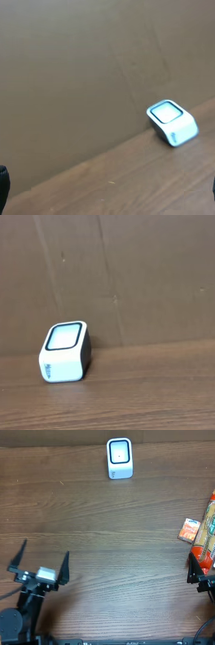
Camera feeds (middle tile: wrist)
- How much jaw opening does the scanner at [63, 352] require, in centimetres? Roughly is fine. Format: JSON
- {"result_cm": 11}
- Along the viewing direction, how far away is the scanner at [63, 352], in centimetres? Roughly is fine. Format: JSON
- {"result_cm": 52}
